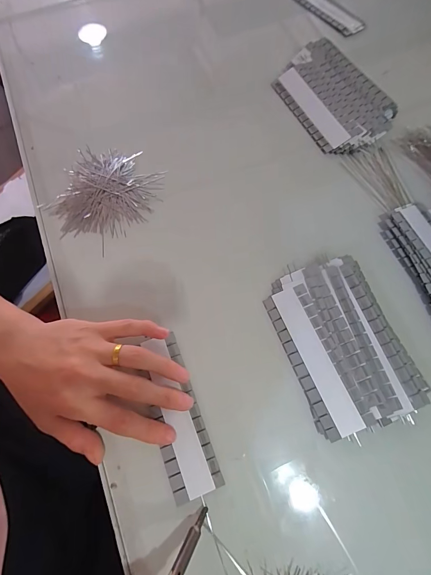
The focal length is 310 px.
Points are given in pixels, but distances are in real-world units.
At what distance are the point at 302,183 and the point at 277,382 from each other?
23.0 cm

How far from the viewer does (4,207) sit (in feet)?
2.239

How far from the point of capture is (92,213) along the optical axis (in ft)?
1.053

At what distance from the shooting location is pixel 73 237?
0.314m

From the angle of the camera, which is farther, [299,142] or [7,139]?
[7,139]

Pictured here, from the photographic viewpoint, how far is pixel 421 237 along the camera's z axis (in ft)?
0.963

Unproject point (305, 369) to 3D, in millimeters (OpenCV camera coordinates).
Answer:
(76, 69, 262)

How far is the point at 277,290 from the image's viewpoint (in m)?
0.287

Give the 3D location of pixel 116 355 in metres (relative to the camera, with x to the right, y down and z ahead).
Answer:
(-0.077, 0.053, 0.241)

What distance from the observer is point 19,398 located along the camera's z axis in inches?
9.65

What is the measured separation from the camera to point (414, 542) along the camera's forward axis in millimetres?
217

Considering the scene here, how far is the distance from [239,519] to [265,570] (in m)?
0.034

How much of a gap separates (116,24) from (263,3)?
0.214m

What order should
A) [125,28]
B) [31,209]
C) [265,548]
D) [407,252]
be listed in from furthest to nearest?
[31,209] → [125,28] → [407,252] → [265,548]

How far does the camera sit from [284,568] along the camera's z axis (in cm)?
21.6

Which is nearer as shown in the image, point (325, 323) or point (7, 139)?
point (325, 323)

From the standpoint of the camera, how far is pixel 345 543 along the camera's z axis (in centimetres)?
21.9

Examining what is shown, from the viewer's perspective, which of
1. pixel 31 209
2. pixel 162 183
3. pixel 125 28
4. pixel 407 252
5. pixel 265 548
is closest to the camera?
pixel 265 548

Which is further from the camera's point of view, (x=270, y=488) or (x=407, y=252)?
(x=407, y=252)

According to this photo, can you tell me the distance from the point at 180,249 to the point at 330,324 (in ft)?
0.527

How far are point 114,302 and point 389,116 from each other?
360mm

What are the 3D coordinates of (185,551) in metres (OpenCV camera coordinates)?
(-0.020, 0.176, 0.205)
